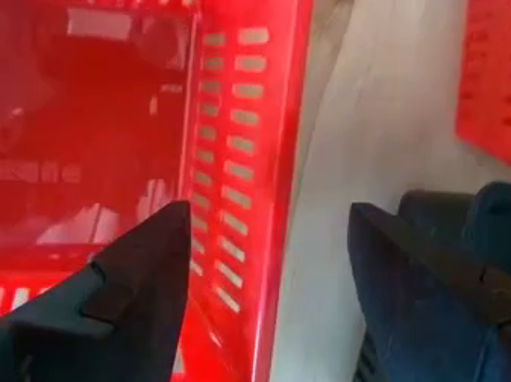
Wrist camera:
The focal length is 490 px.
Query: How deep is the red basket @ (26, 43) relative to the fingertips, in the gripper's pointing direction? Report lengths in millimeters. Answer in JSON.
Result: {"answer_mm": 51}
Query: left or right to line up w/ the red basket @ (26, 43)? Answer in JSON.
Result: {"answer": "left"}
